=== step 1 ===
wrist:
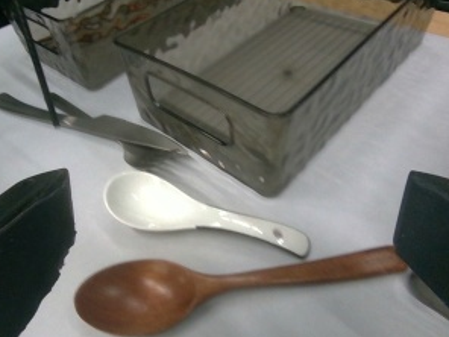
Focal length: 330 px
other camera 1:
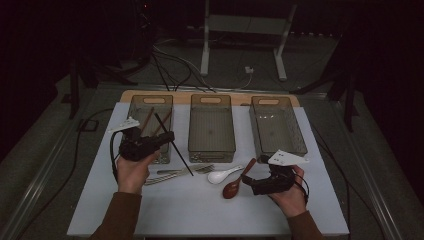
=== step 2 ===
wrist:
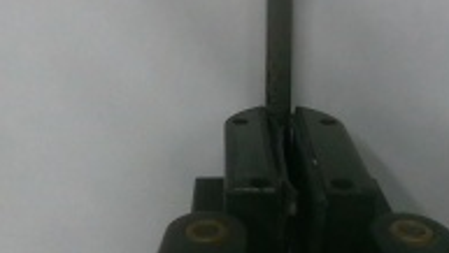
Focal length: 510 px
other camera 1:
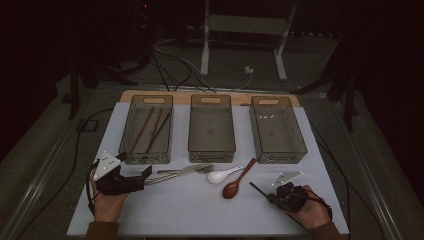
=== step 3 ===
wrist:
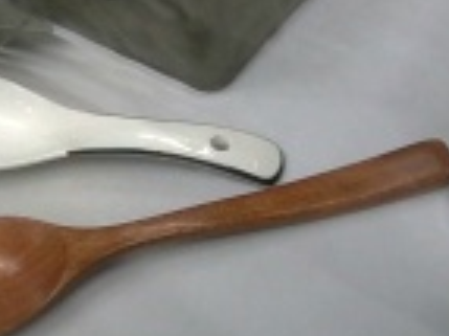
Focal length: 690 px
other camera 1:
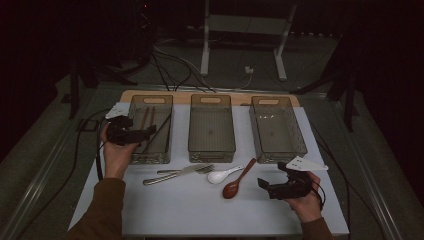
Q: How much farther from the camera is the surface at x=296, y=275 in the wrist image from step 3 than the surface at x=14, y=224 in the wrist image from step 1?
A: 13.9 centimeters
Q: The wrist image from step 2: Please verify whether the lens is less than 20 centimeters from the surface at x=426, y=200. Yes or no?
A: Yes
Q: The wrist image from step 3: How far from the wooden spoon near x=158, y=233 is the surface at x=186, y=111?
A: 5.8 centimeters
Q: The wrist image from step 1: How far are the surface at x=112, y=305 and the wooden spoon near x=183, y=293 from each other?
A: 3.8 centimeters
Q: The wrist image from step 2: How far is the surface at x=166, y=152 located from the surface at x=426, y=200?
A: 5.7 centimeters
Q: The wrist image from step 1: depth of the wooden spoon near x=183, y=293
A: 17.9 centimeters
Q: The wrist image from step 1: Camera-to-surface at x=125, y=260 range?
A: 20.6 centimeters
